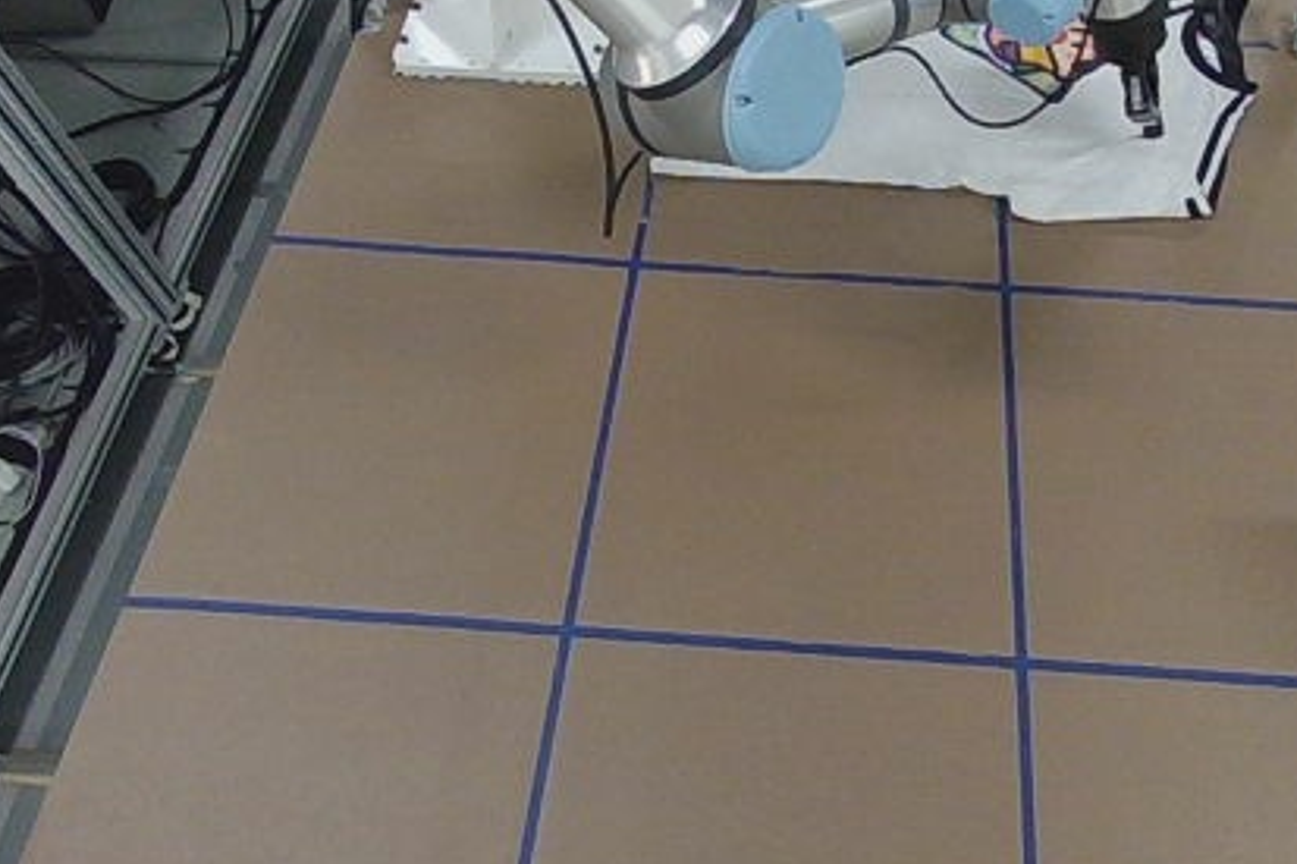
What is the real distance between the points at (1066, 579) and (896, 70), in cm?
65.8
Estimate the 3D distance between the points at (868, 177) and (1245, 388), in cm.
46.3
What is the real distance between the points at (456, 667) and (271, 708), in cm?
15.5
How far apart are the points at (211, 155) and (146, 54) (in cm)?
36.5
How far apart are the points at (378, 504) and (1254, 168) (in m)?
1.02
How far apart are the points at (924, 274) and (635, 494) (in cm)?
39.2
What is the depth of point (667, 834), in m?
0.93
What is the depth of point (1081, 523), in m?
1.09
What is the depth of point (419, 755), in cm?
96.4
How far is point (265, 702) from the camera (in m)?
0.99
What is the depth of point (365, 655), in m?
1.01
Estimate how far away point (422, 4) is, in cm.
146.4
